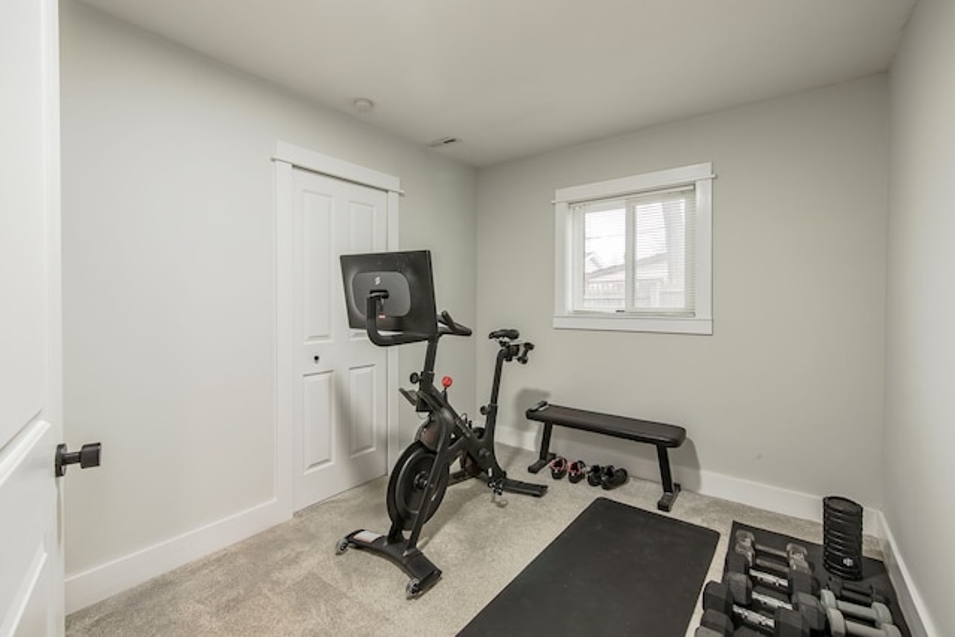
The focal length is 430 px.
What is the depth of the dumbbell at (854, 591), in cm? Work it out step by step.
Endpoints: (825, 585), (890, 600)
True span ≈ 28.7 cm
Span in pixels = sqrt((890 - 825)^2 + (600 - 585)^2) = 67 px
Depth = focal length * true span / span in pixels = 430 * 28.7 / 67 = 184.2 cm
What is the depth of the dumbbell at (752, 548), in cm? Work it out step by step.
Endpoints: (735, 545), (810, 565)
True span ≈ 39.3 cm
Span in pixels = sqrt((810 - 735)^2 + (565 - 545)^2) = 78 px
Depth = focal length * true span / span in pixels = 430 * 39.3 / 78 = 216.7 cm
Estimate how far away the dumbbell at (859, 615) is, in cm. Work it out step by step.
Endpoints: (820, 590), (901, 636)
True span ≈ 37.0 cm
Span in pixels = sqrt((901 - 820)^2 + (636 - 590)^2) = 93 px
Depth = focal length * true span / span in pixels = 430 * 37.0 / 93 = 171.1 cm
